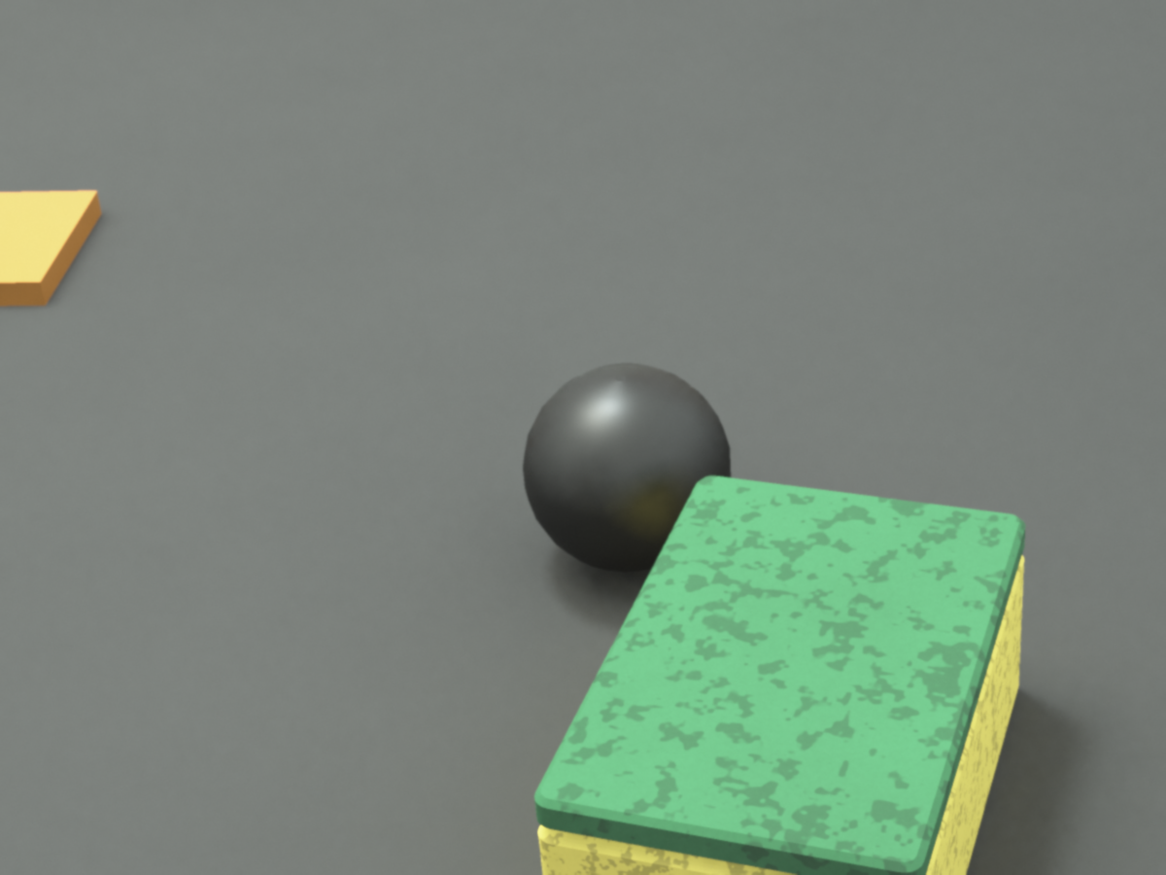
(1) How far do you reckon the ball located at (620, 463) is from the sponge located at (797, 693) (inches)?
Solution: 3.1 inches
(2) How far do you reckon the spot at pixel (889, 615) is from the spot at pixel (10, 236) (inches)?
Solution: 11.5 inches
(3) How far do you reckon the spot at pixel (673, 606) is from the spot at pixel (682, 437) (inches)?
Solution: 2.2 inches
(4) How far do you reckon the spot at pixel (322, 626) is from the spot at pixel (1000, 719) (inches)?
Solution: 5.1 inches
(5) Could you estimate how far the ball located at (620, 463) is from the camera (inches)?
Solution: 16.2 inches
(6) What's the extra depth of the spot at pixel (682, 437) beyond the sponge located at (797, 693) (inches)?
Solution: 2.8 inches
